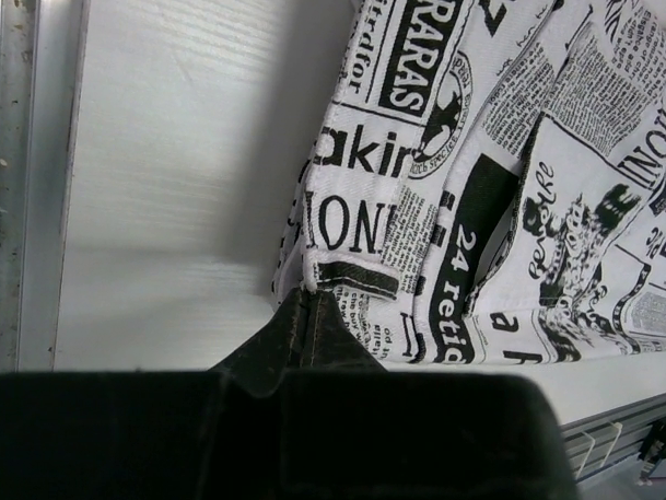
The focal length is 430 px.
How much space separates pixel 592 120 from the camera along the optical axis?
0.23m

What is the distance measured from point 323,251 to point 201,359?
0.247ft

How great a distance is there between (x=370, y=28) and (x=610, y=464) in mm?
701

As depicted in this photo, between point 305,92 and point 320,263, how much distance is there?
0.07m

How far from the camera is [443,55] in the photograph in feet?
0.52

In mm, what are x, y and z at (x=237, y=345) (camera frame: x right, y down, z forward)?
(-43, 43, 194)

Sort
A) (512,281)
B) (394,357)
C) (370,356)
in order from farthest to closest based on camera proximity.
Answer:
(512,281), (394,357), (370,356)

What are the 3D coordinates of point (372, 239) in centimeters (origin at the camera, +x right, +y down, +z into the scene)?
(1.6, -0.4, 17.6)

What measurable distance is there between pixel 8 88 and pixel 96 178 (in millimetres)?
33

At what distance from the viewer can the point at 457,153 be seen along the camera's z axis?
0.622 ft

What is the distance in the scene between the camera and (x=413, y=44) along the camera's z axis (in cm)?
15.0

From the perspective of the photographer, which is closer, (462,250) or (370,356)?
(370,356)

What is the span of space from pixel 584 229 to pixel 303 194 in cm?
21.1

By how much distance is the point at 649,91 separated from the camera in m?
0.24

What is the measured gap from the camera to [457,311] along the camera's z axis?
0.22 m

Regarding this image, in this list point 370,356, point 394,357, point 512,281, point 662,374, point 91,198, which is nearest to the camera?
point 370,356

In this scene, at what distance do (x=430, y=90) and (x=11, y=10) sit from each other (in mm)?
133

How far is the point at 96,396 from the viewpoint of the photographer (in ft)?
0.11

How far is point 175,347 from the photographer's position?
178mm

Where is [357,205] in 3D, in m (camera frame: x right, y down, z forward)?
(0.009, -0.017, 0.166)

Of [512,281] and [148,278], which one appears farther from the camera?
[512,281]

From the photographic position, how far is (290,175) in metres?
0.17

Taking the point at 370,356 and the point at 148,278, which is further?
the point at 148,278
